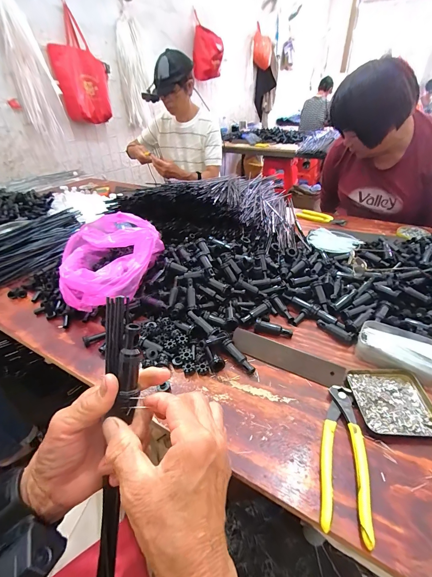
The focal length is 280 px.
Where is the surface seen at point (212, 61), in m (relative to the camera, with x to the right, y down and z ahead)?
(-0.028, -1.759, 2.129)

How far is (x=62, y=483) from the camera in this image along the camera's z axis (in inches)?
9.29

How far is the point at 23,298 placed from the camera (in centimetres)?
59.1

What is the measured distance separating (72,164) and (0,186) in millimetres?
438

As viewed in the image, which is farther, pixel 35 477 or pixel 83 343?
pixel 83 343

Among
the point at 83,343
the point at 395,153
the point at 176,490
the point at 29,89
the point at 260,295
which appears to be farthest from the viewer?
the point at 29,89

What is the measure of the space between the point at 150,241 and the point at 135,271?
2.82 inches

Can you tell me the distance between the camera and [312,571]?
74.1cm

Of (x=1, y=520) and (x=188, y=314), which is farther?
(x=188, y=314)

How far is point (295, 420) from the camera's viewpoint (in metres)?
0.360

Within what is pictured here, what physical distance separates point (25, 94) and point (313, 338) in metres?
1.600

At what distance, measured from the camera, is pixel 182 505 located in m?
0.177

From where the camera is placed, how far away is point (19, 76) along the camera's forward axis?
1.188 m

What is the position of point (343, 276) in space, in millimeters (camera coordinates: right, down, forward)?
(268, -26, 579)

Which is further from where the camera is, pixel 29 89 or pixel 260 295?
pixel 29 89

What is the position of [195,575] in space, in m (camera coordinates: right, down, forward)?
(-0.012, 0.173, 0.166)

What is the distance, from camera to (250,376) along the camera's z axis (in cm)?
41.8

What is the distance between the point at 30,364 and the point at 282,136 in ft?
7.621

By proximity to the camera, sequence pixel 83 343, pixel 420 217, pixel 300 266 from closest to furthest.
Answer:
1. pixel 83 343
2. pixel 300 266
3. pixel 420 217

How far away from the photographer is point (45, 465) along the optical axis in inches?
9.03

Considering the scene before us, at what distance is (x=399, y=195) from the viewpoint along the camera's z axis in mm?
940

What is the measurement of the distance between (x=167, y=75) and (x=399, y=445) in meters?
1.519

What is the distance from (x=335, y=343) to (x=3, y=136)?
64.09 inches
